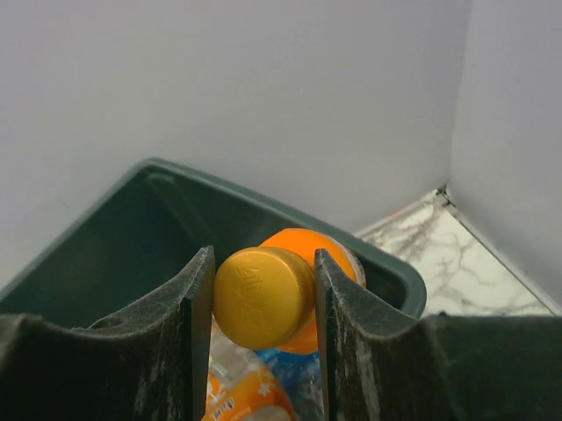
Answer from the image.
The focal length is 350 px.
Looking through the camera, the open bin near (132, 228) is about 37.4 cm away.
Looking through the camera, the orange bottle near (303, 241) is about 17.6 cm away.
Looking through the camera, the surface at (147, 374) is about 6.7 cm away.
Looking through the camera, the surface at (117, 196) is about 35.1 cm away.
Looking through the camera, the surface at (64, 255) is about 32.8 cm away.
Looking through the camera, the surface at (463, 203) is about 61.3 cm away.
